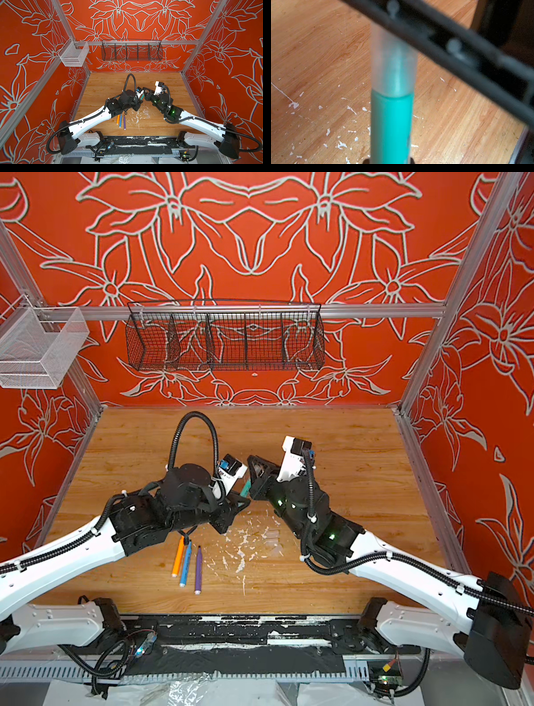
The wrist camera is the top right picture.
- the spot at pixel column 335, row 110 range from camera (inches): 12.7
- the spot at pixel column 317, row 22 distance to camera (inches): 15.2
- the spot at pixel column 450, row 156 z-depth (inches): 13.6
